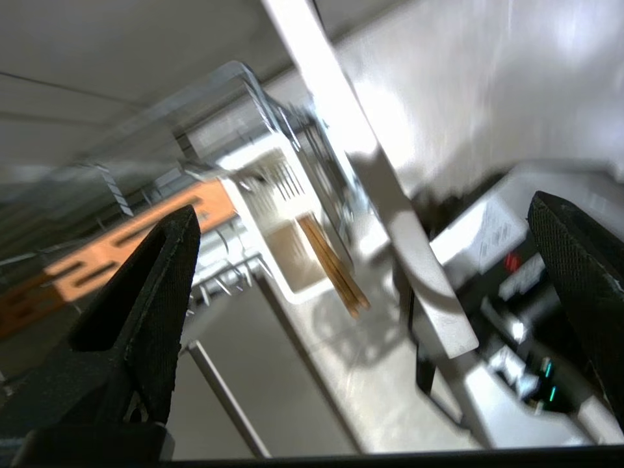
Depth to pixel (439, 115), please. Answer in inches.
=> 37.7in
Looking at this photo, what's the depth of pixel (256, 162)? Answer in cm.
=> 46.7cm
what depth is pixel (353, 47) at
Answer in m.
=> 0.931m
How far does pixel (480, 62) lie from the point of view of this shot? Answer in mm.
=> 927mm
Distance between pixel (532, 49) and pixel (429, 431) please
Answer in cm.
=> 97.1cm
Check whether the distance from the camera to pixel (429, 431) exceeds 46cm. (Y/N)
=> Y
